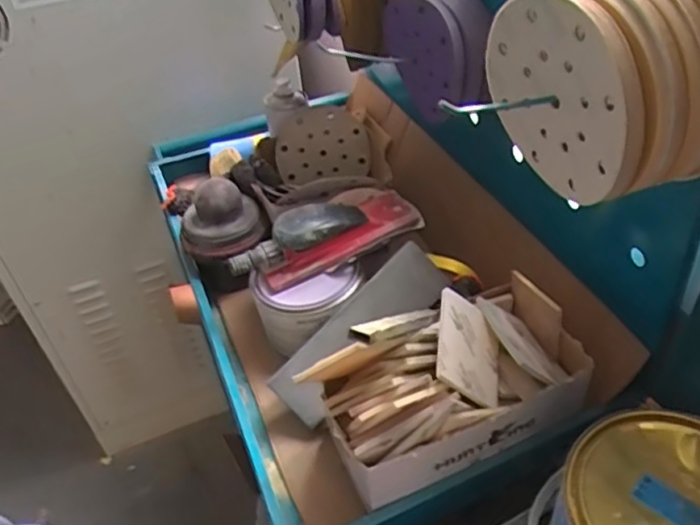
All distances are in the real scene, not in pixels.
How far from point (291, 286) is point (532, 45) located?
0.403 metres

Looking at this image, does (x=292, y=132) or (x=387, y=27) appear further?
(x=292, y=132)

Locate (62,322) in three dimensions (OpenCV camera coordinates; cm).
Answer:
(-57.3, 11.8, 130.3)

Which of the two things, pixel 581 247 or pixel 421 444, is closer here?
pixel 421 444

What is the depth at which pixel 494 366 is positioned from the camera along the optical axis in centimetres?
60.1

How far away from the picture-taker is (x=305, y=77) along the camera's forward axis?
102.5 cm

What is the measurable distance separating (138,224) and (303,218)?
0.693 metres

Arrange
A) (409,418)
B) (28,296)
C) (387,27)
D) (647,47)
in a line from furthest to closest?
(28,296), (387,27), (409,418), (647,47)

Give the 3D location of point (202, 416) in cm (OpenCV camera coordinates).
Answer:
(-34.7, 36.2, 153.4)

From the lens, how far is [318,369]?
0.563 meters

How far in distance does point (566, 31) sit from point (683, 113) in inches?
3.32

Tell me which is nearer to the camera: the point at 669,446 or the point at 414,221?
the point at 669,446

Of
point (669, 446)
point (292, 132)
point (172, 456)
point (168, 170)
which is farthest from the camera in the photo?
point (172, 456)

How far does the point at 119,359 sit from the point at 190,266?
64.6 cm

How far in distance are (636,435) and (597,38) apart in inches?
11.85

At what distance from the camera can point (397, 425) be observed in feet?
1.799

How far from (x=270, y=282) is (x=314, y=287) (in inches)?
1.95

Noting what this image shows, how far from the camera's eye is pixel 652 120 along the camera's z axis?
358 mm

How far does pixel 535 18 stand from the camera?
39.9 centimetres

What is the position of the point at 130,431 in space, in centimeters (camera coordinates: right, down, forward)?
(-50.2, 38.5, 150.0)

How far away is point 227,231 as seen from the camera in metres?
0.801

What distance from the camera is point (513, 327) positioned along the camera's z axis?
63.5 cm

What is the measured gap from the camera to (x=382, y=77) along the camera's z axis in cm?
103.7
